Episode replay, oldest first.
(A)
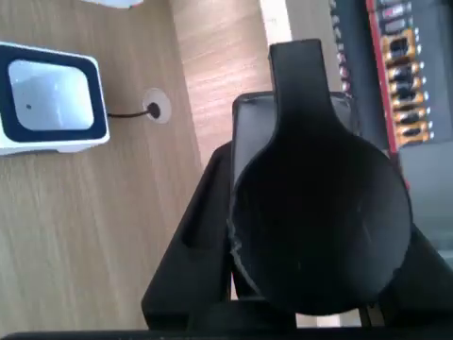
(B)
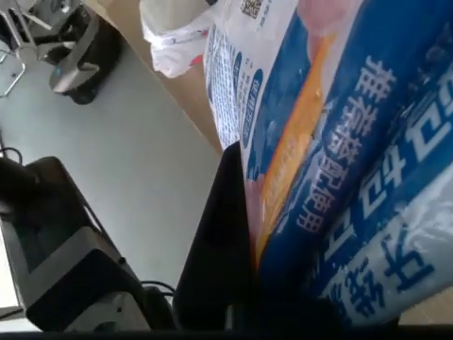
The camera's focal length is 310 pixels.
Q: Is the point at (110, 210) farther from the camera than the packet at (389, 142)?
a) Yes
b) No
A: a)
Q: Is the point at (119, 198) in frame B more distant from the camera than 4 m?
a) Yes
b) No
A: b)
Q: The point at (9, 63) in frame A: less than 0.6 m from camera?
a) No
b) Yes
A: b)
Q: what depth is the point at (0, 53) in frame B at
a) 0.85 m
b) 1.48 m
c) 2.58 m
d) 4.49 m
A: c)
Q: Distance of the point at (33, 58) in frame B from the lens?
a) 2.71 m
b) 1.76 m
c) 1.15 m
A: b)
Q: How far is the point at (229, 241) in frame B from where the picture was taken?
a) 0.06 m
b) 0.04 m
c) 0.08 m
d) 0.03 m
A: c)
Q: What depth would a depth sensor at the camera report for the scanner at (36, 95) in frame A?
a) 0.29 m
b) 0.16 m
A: a)
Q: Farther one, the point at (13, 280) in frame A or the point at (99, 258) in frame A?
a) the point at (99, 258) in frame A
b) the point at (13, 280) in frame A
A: a)
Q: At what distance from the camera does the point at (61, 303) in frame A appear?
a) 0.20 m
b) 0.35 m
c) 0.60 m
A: b)
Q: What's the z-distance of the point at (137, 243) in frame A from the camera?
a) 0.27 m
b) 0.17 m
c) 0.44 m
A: c)
